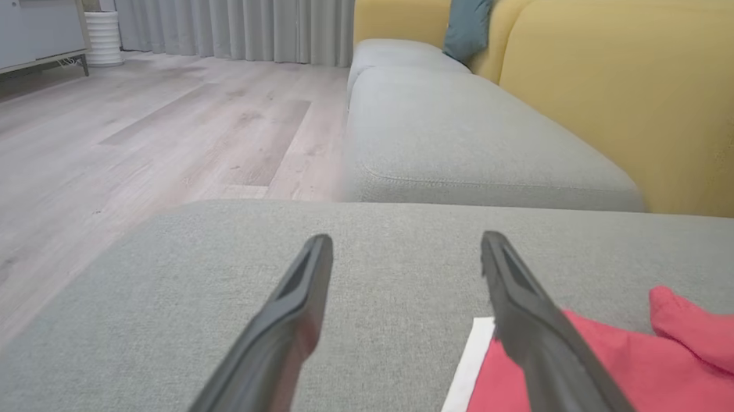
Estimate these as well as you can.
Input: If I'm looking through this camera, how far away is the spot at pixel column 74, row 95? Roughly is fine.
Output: That's 2.19m.
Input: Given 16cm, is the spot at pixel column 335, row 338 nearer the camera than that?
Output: no
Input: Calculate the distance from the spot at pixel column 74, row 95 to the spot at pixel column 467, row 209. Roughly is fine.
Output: It comes to 2.50m.
